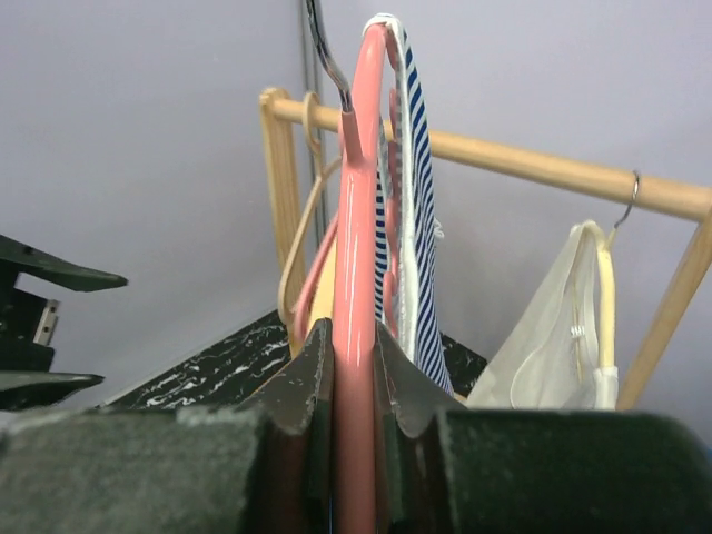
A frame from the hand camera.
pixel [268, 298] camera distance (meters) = 1.15
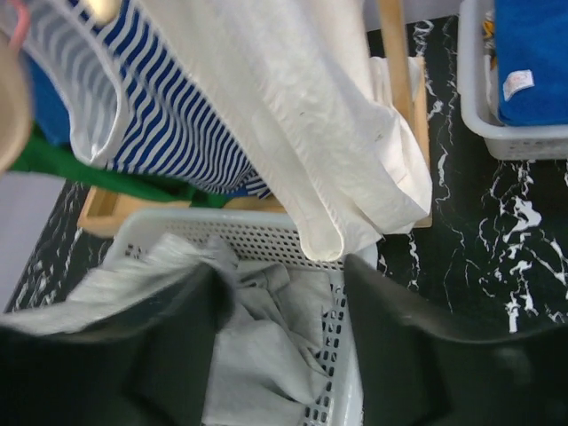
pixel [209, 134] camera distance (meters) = 0.33
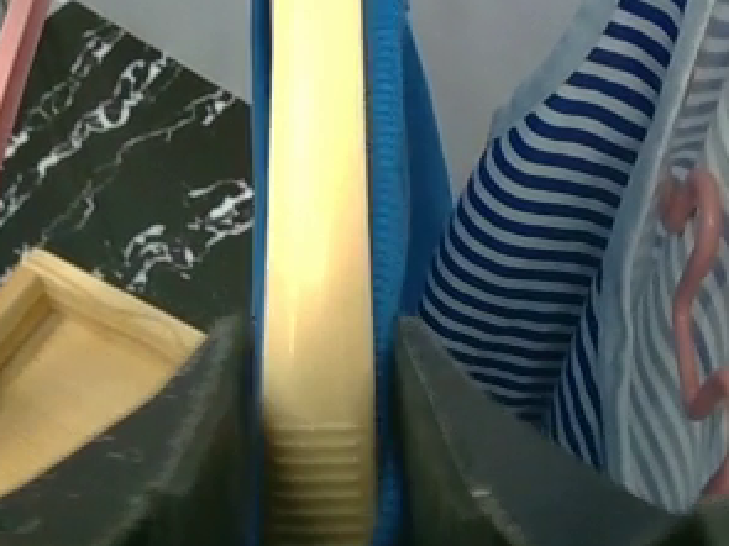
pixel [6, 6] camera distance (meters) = 0.82
